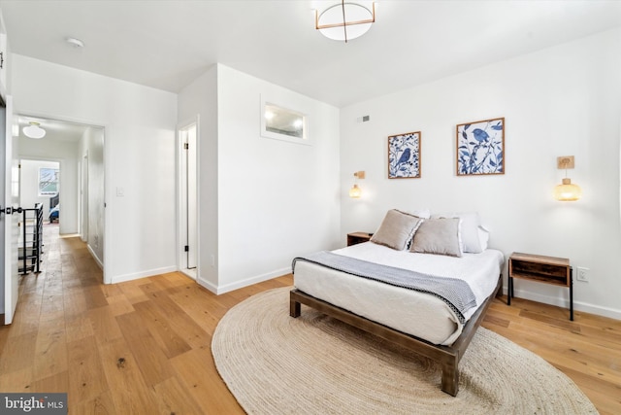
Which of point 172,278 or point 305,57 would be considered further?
point 172,278

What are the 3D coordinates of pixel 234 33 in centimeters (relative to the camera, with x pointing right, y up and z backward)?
(-72, 165, -246)

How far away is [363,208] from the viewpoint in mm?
4340

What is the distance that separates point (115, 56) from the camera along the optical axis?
284cm

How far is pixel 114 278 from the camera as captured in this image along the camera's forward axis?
337 cm

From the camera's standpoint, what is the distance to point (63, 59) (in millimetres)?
2887

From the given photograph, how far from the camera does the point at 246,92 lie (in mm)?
3293

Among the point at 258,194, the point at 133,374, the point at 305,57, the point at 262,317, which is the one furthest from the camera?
the point at 258,194

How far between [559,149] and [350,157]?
263cm

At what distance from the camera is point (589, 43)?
8.26 feet

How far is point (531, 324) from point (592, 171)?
5.25ft

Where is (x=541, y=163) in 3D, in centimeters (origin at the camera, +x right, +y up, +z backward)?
(248, 47, -277)

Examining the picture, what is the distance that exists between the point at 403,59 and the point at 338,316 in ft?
9.21

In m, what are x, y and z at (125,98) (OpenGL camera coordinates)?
(-2.48, 1.46, -3.47)

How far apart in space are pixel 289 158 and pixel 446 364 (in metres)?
3.06

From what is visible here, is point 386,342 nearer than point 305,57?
Yes

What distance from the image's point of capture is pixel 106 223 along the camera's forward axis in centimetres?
335

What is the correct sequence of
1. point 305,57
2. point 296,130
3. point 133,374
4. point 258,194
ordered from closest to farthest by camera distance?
1. point 133,374
2. point 305,57
3. point 258,194
4. point 296,130

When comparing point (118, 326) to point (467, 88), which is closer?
point (118, 326)

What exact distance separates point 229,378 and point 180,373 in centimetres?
34

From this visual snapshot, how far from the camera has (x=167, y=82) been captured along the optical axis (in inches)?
138

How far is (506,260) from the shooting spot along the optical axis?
2986mm

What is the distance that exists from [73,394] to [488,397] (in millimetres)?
2404
